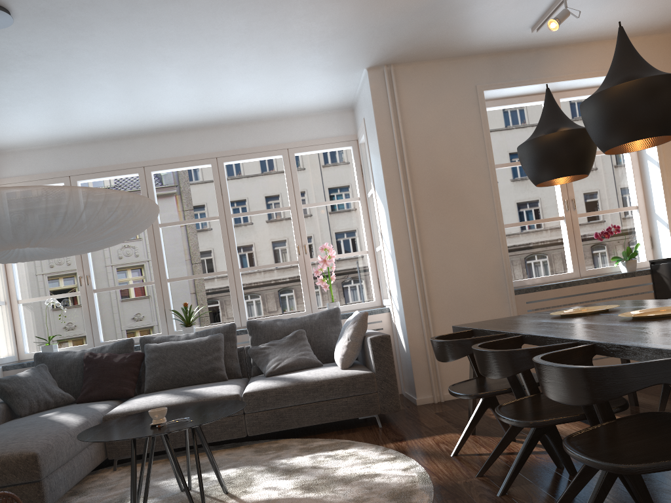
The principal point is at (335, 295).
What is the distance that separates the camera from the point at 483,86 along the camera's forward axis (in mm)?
4821

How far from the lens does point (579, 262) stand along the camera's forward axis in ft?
16.8

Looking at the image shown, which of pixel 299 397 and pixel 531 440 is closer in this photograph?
pixel 531 440

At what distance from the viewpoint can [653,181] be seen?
16.5 feet

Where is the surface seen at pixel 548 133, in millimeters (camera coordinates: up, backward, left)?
(842, -3016, -1110)

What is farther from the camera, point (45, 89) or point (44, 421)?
point (45, 89)

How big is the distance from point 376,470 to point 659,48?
4.40 metres

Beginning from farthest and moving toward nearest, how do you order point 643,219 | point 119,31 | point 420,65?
point 643,219 > point 420,65 > point 119,31

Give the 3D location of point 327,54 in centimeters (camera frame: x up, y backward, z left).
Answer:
(181, -437, 6)

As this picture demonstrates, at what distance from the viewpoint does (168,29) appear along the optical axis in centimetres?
364

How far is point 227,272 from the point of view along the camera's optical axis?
18.3 ft

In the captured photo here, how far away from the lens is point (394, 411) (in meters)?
4.14

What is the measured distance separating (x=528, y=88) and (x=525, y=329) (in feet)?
9.95

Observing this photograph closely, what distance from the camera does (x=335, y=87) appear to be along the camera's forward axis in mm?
5063

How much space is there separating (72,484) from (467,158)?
147 inches

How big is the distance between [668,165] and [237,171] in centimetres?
5810

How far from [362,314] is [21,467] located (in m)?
2.38

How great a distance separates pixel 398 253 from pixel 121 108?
102 inches

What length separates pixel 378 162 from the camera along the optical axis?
191 inches

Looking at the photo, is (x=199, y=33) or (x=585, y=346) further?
(x=199, y=33)

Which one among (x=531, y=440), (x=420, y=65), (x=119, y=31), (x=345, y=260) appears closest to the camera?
(x=531, y=440)

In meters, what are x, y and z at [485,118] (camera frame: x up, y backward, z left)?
(1.46, -4.81, -1.25)

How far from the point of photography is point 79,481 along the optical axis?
12.6ft
